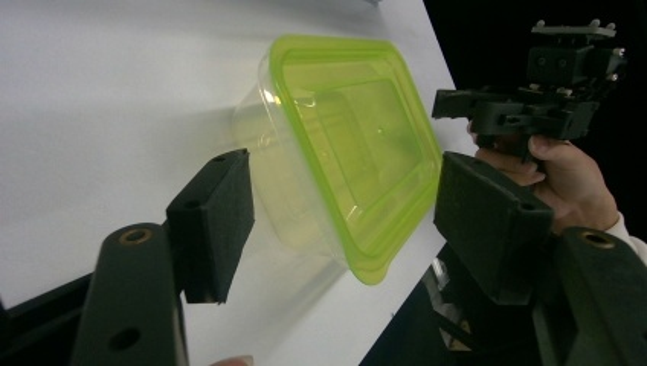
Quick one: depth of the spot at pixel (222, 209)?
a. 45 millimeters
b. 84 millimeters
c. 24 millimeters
b. 84 millimeters
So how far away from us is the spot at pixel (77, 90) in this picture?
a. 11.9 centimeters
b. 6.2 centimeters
a. 11.9 centimeters
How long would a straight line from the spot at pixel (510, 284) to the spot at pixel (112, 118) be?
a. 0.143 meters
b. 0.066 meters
a. 0.143 meters
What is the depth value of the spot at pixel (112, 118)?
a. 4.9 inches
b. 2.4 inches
a. 4.9 inches
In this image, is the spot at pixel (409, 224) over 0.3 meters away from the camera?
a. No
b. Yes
a. No
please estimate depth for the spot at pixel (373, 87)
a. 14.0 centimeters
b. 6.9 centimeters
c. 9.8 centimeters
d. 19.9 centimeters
d. 19.9 centimeters
